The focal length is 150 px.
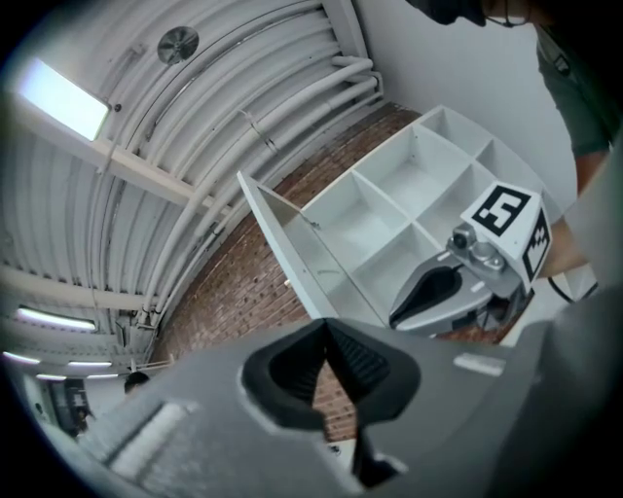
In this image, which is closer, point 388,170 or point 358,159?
point 388,170

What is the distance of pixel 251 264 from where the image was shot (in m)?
1.055

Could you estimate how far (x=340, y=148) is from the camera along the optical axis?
0.992 m

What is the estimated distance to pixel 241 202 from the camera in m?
1.076

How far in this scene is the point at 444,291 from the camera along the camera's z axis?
0.478 feet

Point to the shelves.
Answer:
(389,223)

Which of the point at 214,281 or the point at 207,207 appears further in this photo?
the point at 214,281

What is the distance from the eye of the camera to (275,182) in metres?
1.129

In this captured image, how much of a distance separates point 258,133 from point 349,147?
0.651 m

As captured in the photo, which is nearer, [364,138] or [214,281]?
[364,138]

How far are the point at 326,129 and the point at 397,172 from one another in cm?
63.7

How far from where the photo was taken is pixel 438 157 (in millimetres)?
503

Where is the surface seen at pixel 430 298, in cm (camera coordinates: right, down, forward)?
(14.6, 6.4, 15.0)

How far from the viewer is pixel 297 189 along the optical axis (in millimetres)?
1048

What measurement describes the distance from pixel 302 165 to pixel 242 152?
480 millimetres

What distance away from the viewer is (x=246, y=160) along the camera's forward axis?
2.940ft

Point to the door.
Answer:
(281, 242)

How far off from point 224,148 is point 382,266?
137.2 cm

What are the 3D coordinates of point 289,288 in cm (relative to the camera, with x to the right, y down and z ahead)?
(-15.1, 25.4, 88.4)
